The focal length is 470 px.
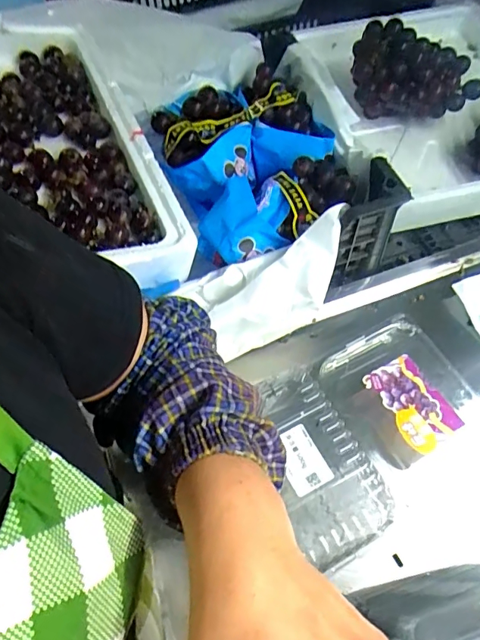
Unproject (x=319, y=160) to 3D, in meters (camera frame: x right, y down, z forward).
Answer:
(0.103, -0.206, 0.597)

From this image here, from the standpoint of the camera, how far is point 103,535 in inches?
9.93

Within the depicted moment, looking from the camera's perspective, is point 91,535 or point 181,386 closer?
point 91,535

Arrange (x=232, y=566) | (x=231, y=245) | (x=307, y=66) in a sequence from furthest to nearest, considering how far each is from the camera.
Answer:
(x=307, y=66)
(x=231, y=245)
(x=232, y=566)

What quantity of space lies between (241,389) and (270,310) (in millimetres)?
198

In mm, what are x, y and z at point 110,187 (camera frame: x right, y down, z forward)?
(-147, -151, 528)

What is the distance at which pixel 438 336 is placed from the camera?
0.583 metres

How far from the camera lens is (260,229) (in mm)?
522

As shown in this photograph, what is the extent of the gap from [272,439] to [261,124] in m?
0.439

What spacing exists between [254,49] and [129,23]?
0.712ft

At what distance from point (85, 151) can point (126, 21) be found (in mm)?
278

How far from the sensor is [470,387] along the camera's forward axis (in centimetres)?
55.2

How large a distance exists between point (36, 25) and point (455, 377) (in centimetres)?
71.0

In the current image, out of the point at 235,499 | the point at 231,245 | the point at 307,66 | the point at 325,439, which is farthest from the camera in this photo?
the point at 307,66

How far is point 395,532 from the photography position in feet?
1.596

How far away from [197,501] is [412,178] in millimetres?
666

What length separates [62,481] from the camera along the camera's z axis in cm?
24.0

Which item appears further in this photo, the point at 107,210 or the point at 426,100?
the point at 426,100

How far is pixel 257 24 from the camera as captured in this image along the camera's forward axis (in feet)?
3.109

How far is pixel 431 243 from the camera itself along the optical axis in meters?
0.666

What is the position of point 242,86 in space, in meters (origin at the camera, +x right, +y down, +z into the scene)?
(0.004, -0.322, 0.641)

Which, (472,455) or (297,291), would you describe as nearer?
(297,291)

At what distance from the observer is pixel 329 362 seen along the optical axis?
1.946 feet
